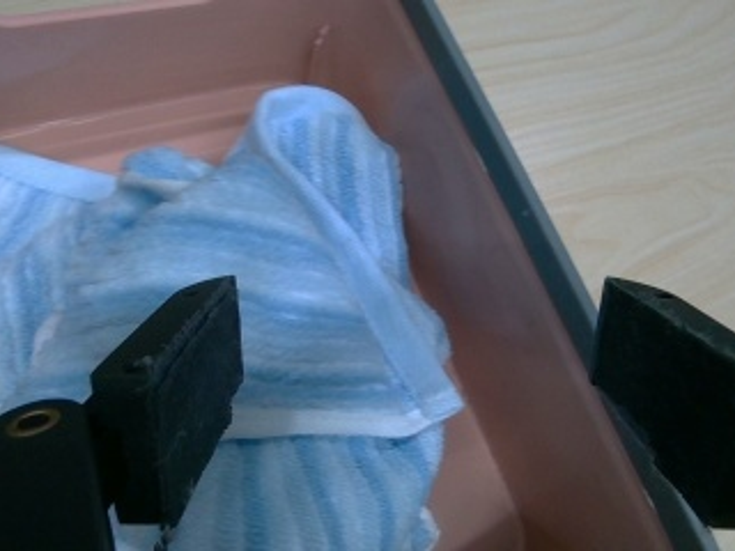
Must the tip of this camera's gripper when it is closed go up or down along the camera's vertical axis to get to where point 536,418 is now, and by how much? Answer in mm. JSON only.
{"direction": "down", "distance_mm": 46}

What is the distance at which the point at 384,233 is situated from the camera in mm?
192

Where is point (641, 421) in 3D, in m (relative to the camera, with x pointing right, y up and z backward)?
(0.046, -0.025, -0.083)

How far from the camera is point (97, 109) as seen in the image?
209 mm

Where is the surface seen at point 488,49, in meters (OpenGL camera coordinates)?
(0.069, 0.130, -0.284)

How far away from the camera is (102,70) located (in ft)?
0.64

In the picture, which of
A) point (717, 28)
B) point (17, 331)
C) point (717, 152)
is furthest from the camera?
point (717, 28)

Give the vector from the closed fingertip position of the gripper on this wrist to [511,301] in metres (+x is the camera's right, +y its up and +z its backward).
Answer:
(0.038, -0.003, -0.060)

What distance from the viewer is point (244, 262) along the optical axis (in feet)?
0.52

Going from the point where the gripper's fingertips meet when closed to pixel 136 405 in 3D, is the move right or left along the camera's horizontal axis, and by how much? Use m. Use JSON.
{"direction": "left", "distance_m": 0.042}

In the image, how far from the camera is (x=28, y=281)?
17.9cm

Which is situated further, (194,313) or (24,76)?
(24,76)

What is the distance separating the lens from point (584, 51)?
0.30 m

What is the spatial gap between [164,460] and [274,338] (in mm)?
82

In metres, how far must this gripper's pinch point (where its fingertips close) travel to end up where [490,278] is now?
0.07

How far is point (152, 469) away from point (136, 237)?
4.36 inches

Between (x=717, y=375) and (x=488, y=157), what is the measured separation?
10.7 centimetres

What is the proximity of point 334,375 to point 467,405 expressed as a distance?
0.282ft

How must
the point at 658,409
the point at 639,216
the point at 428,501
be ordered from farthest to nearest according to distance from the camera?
the point at 639,216 > the point at 428,501 > the point at 658,409

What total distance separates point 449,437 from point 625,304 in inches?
5.48

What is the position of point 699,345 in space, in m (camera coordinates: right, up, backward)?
(0.048, -0.010, -0.070)

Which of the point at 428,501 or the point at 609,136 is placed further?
the point at 609,136

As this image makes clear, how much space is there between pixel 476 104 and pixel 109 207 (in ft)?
0.46

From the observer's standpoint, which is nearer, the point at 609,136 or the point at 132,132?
the point at 132,132

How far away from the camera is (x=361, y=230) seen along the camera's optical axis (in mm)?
189

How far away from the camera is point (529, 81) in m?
0.28

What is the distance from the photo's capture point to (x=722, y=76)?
32.4 centimetres
